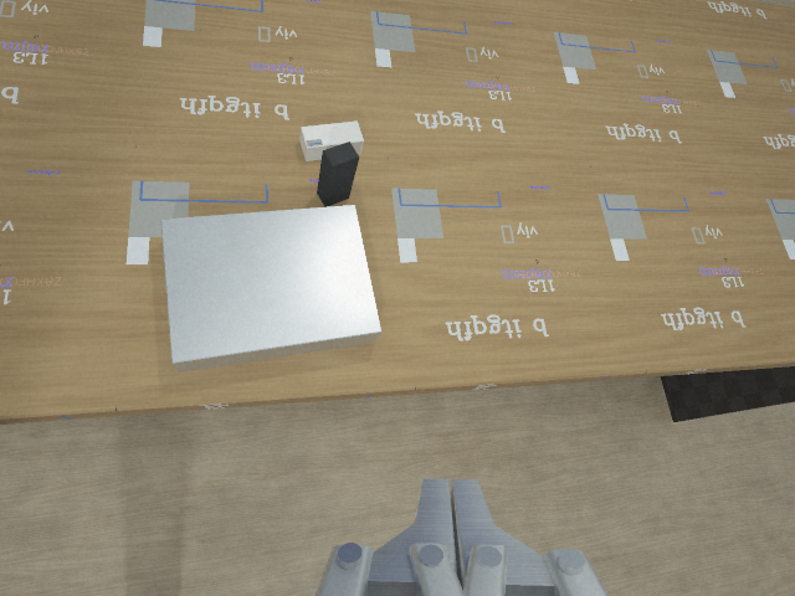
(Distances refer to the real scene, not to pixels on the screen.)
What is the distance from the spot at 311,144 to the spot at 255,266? 143 millimetres
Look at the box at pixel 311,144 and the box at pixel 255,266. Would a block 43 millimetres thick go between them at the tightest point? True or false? true
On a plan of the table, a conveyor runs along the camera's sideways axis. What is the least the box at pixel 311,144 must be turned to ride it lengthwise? 18°
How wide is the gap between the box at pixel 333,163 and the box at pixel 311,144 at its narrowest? 31 millimetres
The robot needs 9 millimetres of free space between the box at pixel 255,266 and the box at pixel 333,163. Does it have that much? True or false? true
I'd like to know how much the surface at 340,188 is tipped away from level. 90°
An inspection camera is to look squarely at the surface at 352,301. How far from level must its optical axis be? 90°
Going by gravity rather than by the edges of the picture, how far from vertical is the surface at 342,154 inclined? 89°
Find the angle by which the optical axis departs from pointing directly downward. 24°
